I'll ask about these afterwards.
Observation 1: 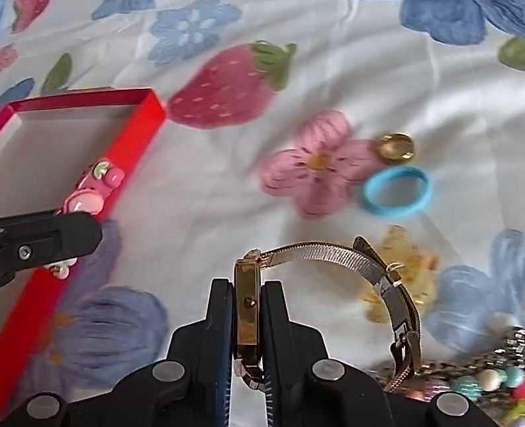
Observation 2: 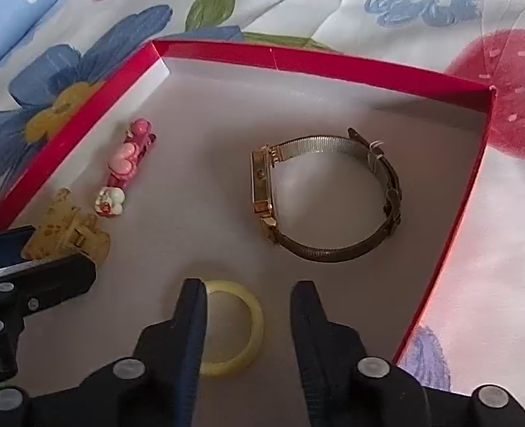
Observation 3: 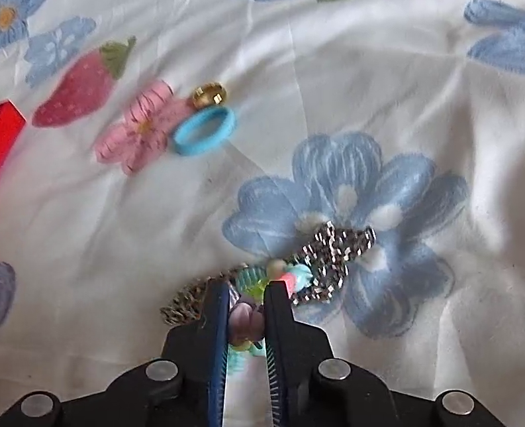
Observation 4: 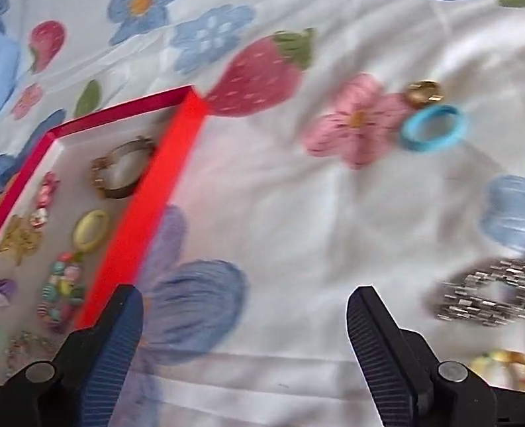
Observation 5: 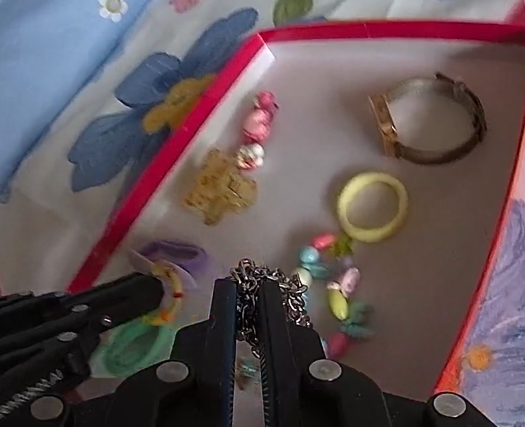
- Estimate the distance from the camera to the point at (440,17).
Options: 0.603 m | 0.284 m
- 0.284 m
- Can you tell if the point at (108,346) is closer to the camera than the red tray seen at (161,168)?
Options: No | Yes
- Yes
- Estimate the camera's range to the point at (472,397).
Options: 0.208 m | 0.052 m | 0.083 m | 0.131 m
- 0.131 m
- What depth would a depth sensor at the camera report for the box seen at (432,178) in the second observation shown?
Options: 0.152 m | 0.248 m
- 0.152 m
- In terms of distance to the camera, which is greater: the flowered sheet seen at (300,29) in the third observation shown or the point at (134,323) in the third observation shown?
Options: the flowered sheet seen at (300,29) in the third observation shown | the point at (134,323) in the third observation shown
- the flowered sheet seen at (300,29) in the third observation shown
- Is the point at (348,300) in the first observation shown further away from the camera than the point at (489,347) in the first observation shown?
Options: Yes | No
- Yes
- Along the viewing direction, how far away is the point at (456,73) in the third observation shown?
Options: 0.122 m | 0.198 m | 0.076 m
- 0.198 m
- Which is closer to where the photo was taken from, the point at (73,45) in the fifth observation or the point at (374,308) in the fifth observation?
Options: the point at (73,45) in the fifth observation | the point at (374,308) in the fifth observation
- the point at (374,308) in the fifth observation
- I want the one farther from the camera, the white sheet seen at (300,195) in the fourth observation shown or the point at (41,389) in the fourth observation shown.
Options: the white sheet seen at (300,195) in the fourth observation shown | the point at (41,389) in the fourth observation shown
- the white sheet seen at (300,195) in the fourth observation shown
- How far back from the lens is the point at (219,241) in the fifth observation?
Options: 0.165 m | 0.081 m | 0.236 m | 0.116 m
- 0.236 m
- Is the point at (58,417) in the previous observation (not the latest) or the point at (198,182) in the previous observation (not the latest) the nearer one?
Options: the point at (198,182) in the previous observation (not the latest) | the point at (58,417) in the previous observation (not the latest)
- the point at (58,417) in the previous observation (not the latest)
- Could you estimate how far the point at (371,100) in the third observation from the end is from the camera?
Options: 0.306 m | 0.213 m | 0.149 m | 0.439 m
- 0.213 m
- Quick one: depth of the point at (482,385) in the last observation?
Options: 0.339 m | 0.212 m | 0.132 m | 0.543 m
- 0.132 m
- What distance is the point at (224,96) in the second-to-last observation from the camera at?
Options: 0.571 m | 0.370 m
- 0.370 m
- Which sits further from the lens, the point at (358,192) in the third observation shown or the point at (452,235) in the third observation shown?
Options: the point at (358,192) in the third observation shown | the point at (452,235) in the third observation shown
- the point at (358,192) in the third observation shown
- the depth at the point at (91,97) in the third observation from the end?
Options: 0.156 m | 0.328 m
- 0.328 m
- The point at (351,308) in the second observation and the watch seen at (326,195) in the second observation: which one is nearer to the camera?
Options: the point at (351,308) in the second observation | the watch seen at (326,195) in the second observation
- the point at (351,308) in the second observation
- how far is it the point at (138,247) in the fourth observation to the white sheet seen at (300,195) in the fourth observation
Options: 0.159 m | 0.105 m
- 0.105 m
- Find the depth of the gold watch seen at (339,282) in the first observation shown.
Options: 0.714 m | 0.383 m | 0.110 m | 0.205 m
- 0.205 m
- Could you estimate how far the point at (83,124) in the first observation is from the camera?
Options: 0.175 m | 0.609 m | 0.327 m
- 0.327 m
